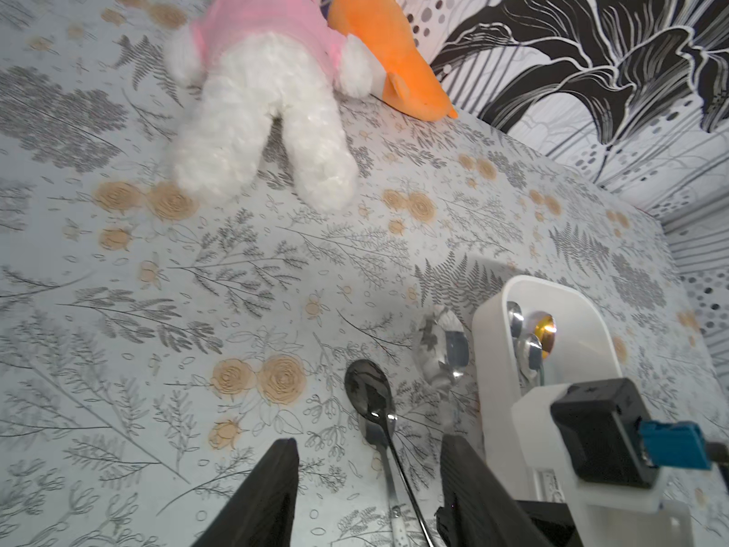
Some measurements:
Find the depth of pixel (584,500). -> About 124 mm.
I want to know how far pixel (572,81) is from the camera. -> About 495 mm.
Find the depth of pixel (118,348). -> About 226 mm.
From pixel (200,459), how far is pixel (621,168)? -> About 811 mm.
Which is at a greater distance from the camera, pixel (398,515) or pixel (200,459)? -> Pixel (398,515).
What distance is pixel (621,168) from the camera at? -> About 615 mm.
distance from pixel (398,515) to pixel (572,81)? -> About 616 mm.
